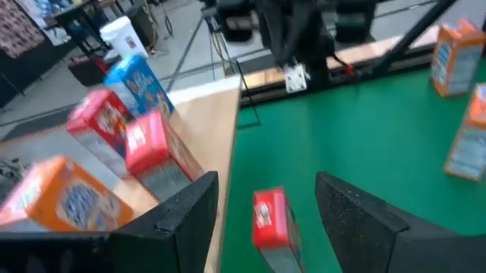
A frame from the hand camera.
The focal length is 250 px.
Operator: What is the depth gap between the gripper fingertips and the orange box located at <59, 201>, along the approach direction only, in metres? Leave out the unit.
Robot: 0.110
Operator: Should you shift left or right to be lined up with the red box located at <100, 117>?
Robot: left
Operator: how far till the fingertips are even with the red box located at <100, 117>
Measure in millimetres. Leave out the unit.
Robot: 226
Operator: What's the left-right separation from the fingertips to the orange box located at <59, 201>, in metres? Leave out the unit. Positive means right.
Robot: -0.196
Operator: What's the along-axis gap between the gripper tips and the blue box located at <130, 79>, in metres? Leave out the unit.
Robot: 0.314
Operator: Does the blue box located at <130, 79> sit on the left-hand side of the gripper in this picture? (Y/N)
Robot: Y
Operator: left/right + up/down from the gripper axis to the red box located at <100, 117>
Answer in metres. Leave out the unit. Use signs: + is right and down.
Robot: (-0.208, 0.030)
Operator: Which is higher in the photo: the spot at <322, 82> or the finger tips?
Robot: the spot at <322, 82>
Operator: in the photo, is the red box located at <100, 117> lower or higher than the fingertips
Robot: higher
